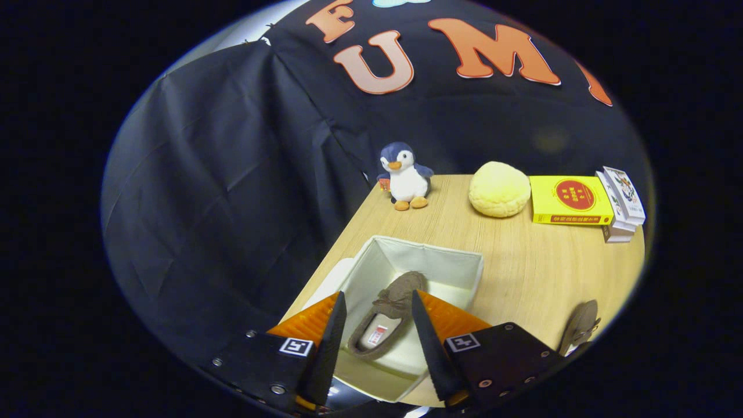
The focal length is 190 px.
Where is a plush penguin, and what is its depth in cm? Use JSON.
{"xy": [404, 176], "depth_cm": 53.0}
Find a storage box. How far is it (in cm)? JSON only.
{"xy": [450, 267], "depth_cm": 27.6}
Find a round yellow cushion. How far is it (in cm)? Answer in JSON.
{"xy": [498, 188], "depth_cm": 37.1}
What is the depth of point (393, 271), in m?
0.388
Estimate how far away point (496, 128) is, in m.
0.471
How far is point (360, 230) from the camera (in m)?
0.591
